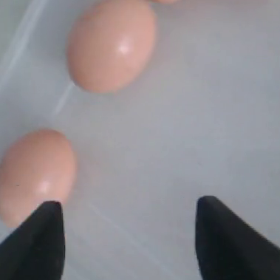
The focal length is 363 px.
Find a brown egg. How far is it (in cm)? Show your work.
Location: (111, 42)
Edge pixels: (68, 43), (155, 43)
Size in pixels = 155 - 68 = 87 px
Physical size ~ 4.7 cm
Depth = focal length * physical size / size in pixels = 363 * 4.7 / 87 = 19.6 cm
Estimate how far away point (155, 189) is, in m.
0.215
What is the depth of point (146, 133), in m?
0.220
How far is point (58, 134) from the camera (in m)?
0.211
